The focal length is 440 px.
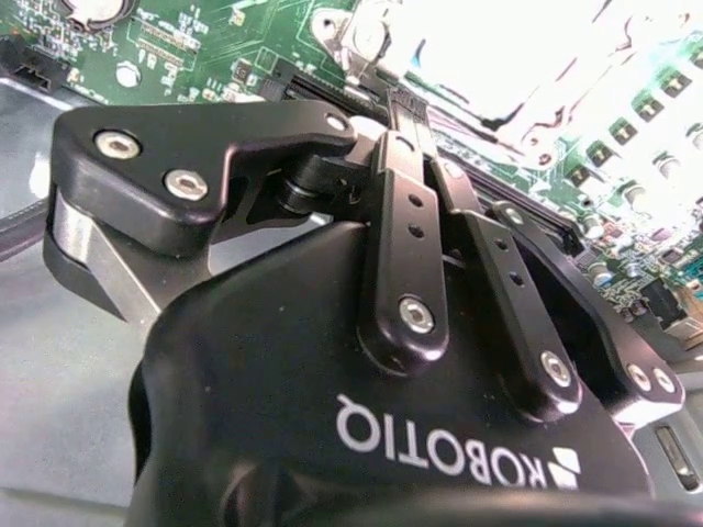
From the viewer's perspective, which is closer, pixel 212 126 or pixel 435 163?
pixel 212 126

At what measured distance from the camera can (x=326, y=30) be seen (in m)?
0.136

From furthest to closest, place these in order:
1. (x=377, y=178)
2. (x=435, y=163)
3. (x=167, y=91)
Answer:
(x=167, y=91) → (x=435, y=163) → (x=377, y=178)

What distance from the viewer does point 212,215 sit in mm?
68

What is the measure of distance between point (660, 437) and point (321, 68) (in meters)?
0.194

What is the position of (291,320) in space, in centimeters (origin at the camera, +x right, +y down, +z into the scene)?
(-0.8, 0.8, 6.1)

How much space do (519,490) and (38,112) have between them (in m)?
0.169

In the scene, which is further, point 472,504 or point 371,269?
point 371,269

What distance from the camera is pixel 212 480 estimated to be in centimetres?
4.4

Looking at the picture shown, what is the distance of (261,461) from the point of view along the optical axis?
4.6cm

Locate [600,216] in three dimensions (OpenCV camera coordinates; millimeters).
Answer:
(107, -20, 185)

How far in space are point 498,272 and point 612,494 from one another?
3.8 centimetres

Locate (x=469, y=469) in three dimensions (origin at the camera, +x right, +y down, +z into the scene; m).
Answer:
(0.015, 0.026, 0.055)

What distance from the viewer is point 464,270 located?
3.52 inches

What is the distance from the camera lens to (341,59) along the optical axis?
0.139 metres

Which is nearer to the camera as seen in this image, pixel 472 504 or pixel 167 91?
pixel 472 504

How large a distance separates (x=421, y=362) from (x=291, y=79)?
0.366ft

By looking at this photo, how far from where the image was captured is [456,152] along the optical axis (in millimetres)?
165

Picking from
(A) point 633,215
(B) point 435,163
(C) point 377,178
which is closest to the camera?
(C) point 377,178

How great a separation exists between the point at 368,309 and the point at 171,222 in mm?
32

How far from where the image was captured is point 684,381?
18.4 centimetres

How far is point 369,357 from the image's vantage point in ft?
0.202

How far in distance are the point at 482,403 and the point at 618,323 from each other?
4.7 centimetres
